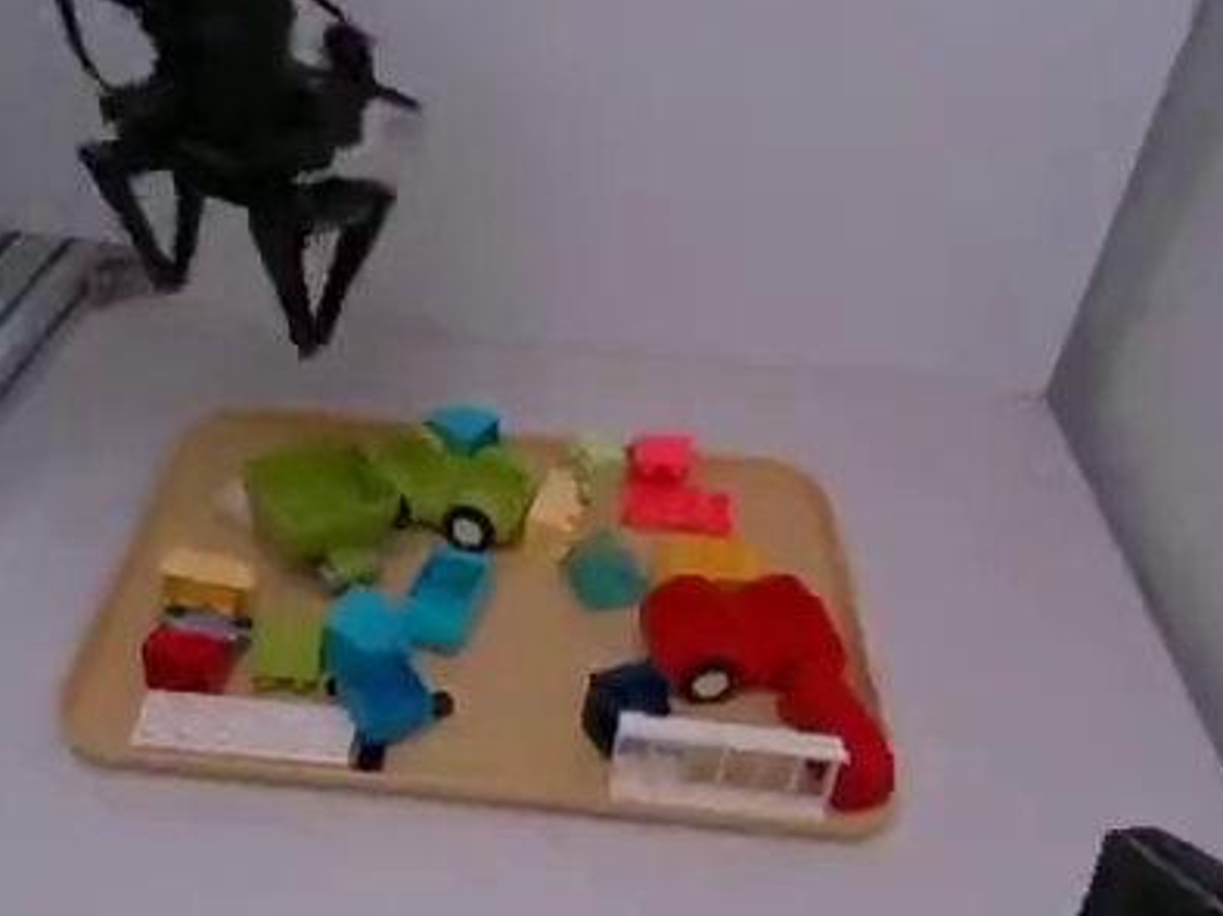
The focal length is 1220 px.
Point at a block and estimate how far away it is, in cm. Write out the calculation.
Pixel: (603, 569)
Edge pixels: (585, 538), (620, 607)
Size in pixels = sqrt((620 - 585)**2 + (607 - 538)**2) = 77 px
True size ~ 4.2 cm
Depth = focal length * true size / size in pixels = 1220 * 4.2 / 77 = 66.5 cm
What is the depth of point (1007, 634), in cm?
64.6
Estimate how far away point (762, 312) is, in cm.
82.6
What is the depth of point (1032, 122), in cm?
73.6
